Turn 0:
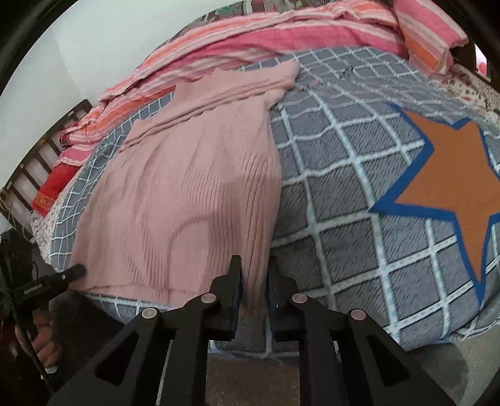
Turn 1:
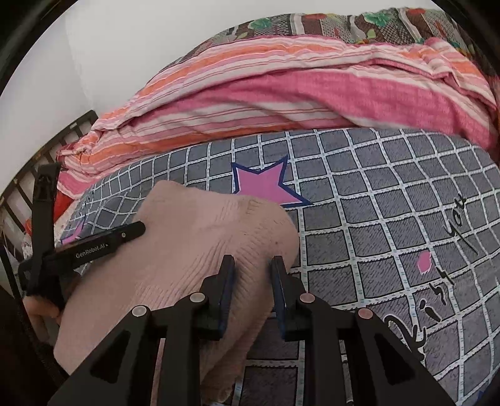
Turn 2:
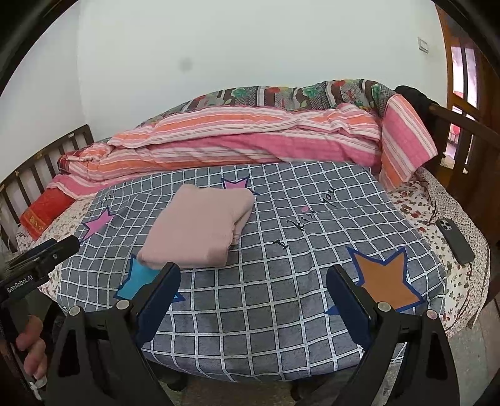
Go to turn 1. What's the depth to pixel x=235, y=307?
approximately 4.0 in
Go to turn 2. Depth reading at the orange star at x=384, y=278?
approximately 10.2 in
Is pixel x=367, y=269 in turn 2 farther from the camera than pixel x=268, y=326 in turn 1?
yes
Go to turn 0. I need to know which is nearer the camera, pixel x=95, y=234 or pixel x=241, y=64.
pixel x=95, y=234
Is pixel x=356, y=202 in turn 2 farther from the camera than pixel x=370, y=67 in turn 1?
yes
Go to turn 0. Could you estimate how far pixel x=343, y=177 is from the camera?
approximately 4.5 in
